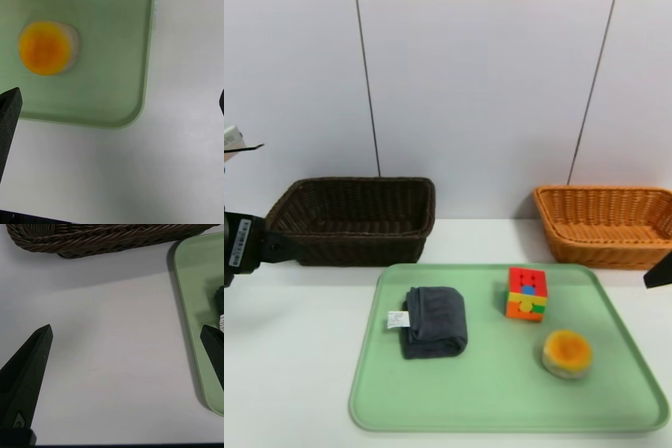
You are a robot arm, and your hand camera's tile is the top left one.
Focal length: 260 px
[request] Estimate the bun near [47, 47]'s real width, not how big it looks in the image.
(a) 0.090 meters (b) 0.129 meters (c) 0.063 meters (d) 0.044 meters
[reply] c
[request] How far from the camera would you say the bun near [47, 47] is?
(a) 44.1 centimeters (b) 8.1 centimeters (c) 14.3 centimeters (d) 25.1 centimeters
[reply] d
